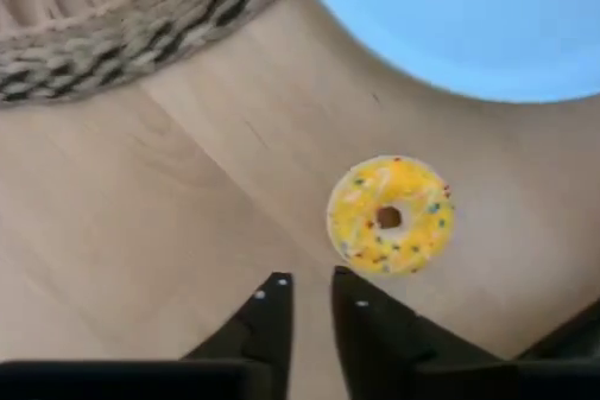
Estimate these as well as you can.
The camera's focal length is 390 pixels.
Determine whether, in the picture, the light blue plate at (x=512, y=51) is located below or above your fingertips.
In the picture, the light blue plate at (x=512, y=51) is above the fingertips.
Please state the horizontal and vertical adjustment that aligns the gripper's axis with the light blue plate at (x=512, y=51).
It's 6.7 cm right and 6.3 cm up.
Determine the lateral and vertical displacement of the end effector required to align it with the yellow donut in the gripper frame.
Jog 3.0 cm right and 0.9 cm up.
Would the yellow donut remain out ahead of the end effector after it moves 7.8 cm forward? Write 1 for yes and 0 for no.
0
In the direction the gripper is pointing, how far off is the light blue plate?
4.3 cm ahead.
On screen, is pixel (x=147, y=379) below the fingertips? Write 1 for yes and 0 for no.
1.
